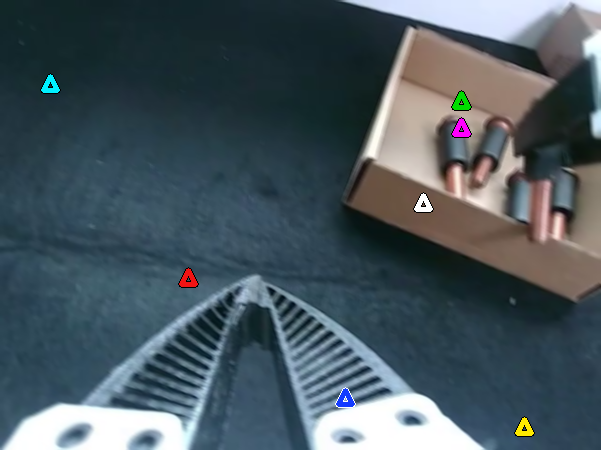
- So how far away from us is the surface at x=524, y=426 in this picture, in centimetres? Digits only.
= 19.5
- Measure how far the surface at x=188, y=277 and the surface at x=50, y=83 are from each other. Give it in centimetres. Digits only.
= 14.5
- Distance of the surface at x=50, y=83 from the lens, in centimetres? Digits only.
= 24.5
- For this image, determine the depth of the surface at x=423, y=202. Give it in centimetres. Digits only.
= 23.1
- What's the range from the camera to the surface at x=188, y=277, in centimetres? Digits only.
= 19.8
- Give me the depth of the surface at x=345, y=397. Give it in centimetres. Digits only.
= 8.0
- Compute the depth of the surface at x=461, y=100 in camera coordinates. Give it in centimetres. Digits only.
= 33.6
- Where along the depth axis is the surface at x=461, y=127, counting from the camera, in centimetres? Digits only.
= 29.3
